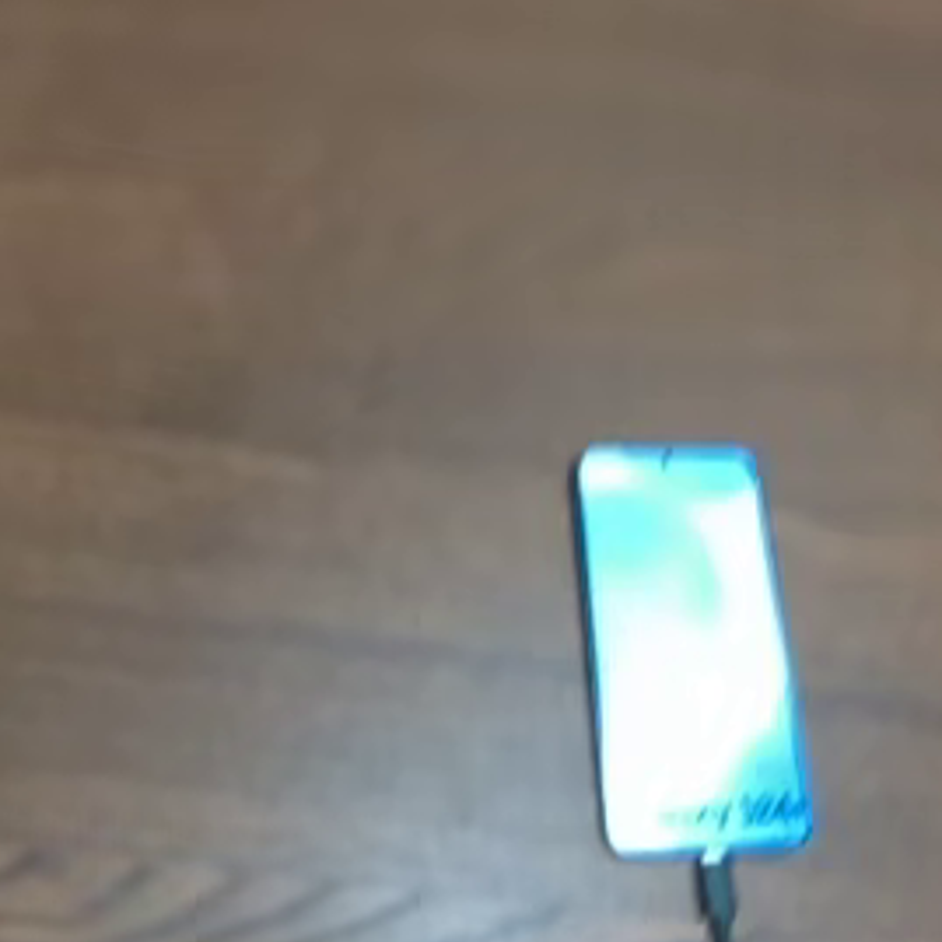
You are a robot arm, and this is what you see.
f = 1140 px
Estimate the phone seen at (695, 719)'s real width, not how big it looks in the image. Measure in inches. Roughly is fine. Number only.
3

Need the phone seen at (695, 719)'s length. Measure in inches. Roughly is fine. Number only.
6

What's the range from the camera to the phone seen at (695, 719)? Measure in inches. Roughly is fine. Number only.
17

